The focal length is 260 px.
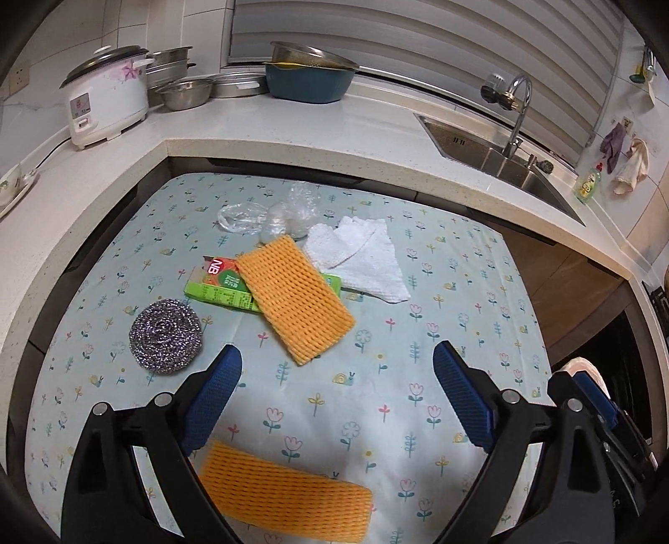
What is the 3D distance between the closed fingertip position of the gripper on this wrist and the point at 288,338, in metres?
0.106

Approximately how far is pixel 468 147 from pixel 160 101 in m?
1.042

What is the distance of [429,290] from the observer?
0.316m

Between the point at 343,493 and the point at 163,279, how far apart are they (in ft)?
0.980

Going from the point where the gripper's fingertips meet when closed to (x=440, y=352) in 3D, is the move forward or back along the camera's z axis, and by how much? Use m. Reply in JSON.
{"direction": "back", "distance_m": 0.025}

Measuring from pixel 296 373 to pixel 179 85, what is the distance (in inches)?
31.22

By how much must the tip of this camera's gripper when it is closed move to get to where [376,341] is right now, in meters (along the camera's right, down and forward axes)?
(0.043, 0.037, 0.128)

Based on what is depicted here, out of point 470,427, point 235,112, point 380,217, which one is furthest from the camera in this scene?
point 235,112

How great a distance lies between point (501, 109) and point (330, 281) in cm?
106.4

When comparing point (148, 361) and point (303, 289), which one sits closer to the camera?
point (148, 361)

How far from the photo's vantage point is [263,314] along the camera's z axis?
0.261 m

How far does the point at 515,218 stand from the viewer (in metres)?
0.435

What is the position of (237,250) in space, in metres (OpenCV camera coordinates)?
(-0.126, -0.029, 0.316)

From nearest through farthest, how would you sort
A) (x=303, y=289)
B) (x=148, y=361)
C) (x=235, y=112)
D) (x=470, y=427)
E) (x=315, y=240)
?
1. (x=470, y=427)
2. (x=148, y=361)
3. (x=303, y=289)
4. (x=315, y=240)
5. (x=235, y=112)

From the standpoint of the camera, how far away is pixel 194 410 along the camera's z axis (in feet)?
0.221

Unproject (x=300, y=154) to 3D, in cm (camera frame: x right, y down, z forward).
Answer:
(-6.0, -19.8, 40.1)

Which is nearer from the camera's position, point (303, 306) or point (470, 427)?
point (470, 427)

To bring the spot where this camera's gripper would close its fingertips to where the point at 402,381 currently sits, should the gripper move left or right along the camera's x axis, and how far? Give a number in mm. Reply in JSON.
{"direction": "right", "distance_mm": 66}

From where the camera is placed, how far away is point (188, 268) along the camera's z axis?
11.22 inches

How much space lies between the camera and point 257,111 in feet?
1.670

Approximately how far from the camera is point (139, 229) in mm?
315

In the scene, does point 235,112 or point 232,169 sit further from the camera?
point 235,112

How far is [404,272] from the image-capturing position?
1.081 ft

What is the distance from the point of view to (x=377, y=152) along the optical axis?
0.418 m

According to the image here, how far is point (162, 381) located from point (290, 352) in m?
0.135

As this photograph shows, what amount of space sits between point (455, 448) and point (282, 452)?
0.535 ft

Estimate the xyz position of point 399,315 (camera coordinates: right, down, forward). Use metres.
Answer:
(0.073, 0.049, 0.285)
